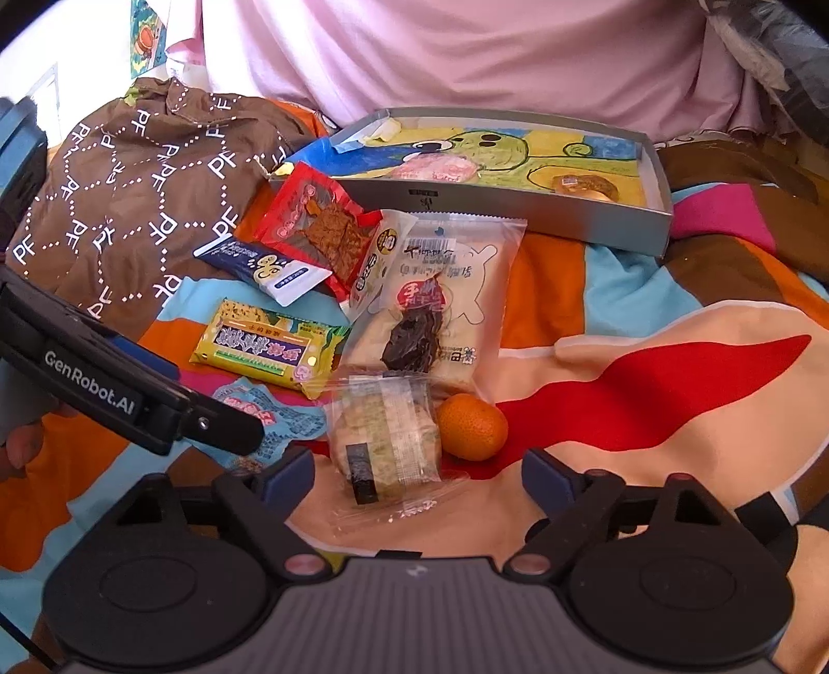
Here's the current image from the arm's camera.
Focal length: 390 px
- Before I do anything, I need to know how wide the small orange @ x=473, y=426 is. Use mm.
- ~35 mm.
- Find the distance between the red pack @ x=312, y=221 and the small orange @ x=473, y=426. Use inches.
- ~8.5 in.
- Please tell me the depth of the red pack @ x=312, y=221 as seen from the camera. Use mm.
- ~291 mm.
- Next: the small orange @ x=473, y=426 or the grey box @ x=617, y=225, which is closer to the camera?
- The small orange.
